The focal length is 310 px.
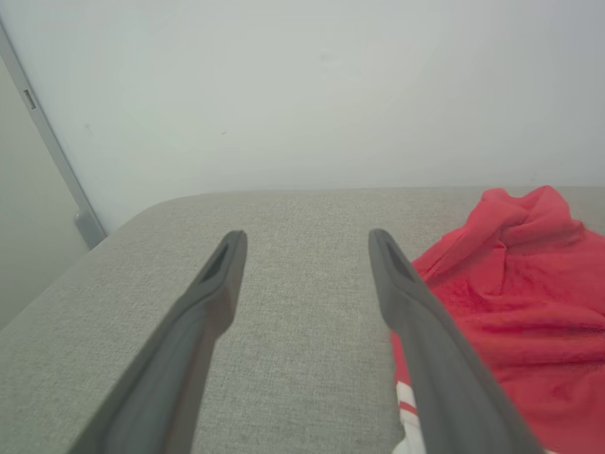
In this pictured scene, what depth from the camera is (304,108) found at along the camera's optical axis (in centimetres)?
55.0

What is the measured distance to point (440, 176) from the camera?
564 mm

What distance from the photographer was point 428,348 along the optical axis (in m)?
0.07

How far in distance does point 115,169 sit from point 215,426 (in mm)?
697

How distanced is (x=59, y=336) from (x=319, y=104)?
18.80 inches

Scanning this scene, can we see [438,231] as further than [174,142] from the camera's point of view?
No

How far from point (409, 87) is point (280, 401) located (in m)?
0.49

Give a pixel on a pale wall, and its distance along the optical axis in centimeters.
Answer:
(358,94), 51.7 centimeters

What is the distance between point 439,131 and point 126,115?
24.09 inches

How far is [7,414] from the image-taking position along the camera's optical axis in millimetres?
217

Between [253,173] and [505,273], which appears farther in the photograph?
[253,173]

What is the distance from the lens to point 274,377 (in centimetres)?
20.7

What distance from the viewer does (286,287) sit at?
10.74 inches

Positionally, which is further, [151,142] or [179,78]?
[151,142]

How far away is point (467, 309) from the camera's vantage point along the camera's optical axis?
222mm

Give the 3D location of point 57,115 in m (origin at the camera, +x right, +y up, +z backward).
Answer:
(-0.529, 0.241, -0.665)

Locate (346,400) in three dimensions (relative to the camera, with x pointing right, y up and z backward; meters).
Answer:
(0.027, -0.106, -0.187)

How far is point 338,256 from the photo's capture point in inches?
11.75
